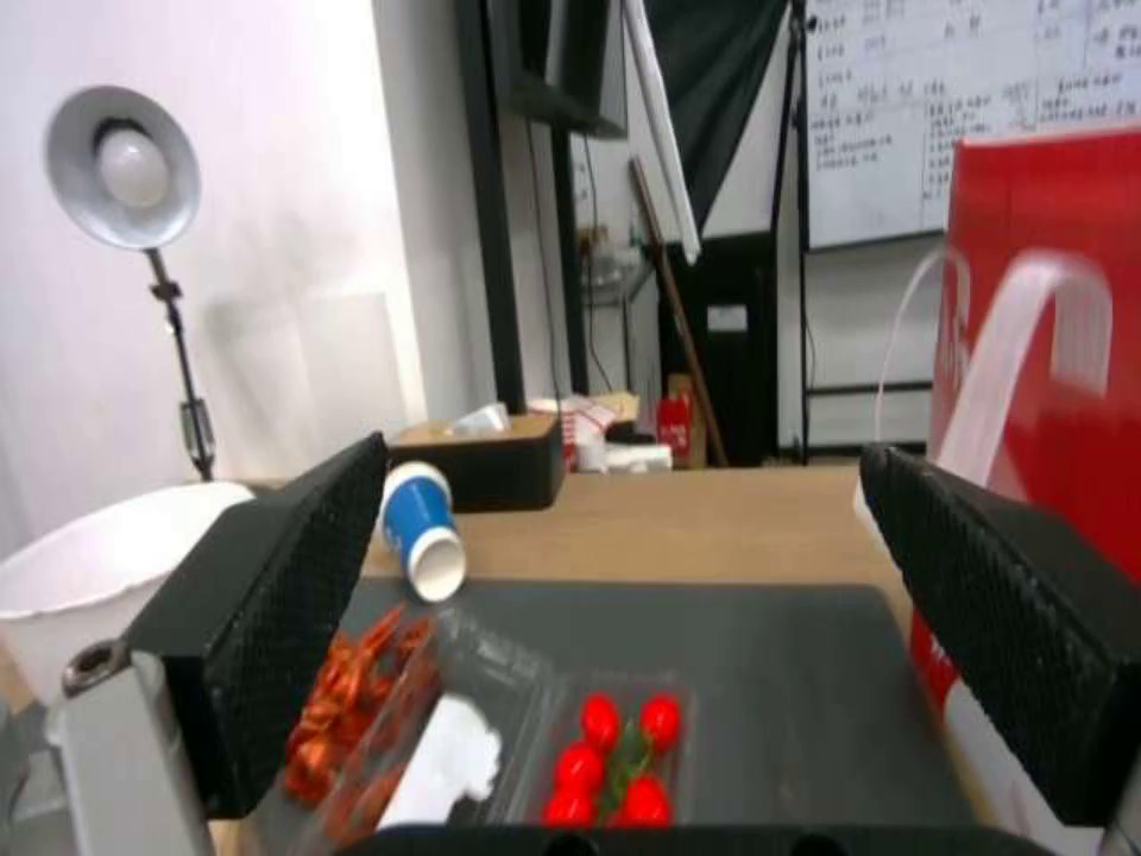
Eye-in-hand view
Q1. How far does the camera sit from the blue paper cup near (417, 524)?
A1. 61.2cm

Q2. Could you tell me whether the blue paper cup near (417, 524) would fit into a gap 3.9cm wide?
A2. nope

